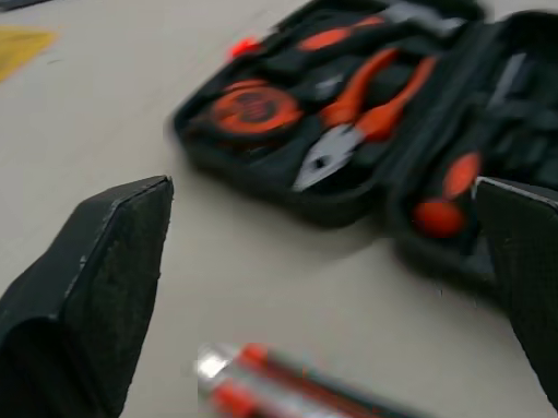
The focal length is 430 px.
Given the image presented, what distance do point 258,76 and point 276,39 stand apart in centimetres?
4.9

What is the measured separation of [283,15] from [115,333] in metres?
0.431

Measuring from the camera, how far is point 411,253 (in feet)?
0.647

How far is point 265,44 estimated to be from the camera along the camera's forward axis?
13.45 inches

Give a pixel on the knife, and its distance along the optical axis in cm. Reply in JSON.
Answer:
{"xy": [303, 405], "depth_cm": 16.3}

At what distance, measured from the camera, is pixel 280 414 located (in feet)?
0.531

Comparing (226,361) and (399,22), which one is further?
(399,22)

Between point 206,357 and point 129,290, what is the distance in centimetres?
13.0

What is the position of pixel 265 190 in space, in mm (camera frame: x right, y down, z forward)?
(-7, -10, 240)

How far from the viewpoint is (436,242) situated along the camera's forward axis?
0.676 ft

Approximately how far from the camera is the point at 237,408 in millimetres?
167

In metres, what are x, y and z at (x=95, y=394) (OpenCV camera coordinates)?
(-0.028, 0.028, 0.065)

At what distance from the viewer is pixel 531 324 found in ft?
0.245

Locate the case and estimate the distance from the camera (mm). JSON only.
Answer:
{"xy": [412, 193], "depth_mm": 218}

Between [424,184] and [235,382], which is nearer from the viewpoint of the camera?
[235,382]

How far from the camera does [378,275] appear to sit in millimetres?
208

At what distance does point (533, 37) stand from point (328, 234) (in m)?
0.244

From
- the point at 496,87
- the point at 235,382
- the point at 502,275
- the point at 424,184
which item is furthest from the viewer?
the point at 496,87

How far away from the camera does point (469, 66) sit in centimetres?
28.9
